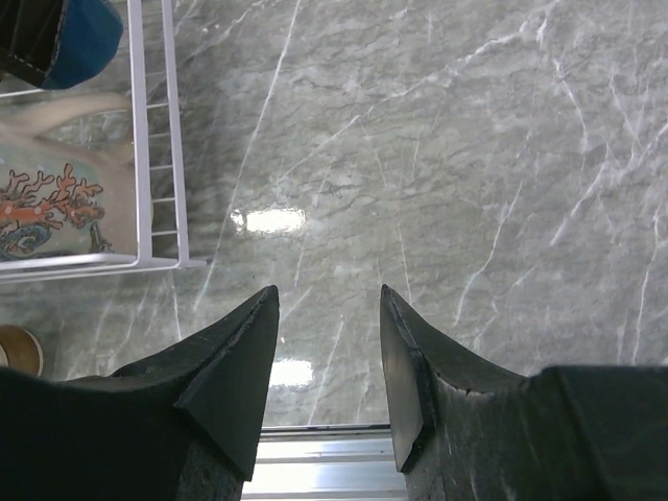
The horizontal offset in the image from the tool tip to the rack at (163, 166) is 16 centimetres left.
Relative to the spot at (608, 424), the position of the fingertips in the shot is higher.
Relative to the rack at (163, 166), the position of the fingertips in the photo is lower.
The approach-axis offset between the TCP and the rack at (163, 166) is 21 centimetres.
